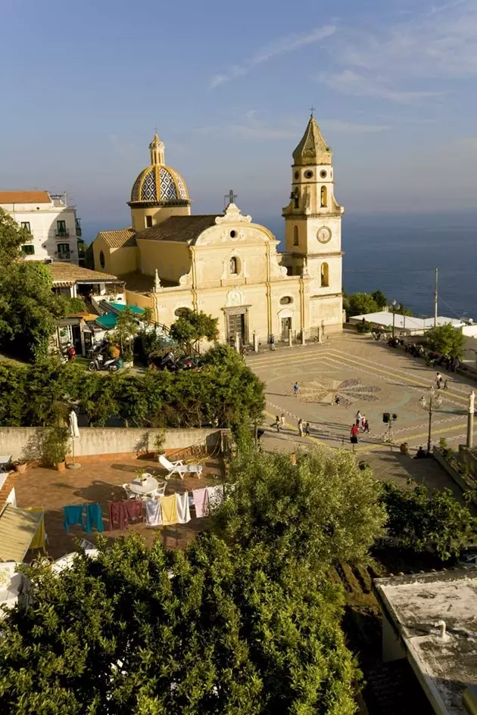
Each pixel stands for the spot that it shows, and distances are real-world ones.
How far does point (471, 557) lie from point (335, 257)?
33.2 metres

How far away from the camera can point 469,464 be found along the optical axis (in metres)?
21.2

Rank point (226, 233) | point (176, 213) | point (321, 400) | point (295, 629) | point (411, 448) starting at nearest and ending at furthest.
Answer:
point (295, 629)
point (411, 448)
point (321, 400)
point (226, 233)
point (176, 213)

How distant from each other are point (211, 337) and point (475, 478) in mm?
19740

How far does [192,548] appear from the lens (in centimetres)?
1032

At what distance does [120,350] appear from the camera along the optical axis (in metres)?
31.9

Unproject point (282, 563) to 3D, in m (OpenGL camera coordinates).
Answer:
(0.80, -3.71, -10.84)

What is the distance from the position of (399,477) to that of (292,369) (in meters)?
15.8

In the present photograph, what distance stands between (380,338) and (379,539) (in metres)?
29.4

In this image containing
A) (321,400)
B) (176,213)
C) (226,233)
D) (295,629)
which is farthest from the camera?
(176,213)

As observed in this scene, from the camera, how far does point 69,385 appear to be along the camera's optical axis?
21.2m

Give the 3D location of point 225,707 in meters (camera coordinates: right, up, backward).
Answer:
(-0.16, -4.13, -7.11)

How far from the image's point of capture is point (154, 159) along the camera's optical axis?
51.3m

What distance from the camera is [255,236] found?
138 feet

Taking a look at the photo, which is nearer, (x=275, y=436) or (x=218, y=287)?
(x=275, y=436)

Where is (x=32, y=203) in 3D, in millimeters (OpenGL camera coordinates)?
(-16103, 11996, -46969)

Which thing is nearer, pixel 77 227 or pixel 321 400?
pixel 321 400

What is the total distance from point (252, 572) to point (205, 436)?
463 inches

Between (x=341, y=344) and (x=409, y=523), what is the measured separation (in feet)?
92.3

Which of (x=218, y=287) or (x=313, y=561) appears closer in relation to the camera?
(x=313, y=561)

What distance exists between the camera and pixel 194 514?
16656 mm

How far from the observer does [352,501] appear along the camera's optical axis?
1384 centimetres

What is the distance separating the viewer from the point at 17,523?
13.9 m
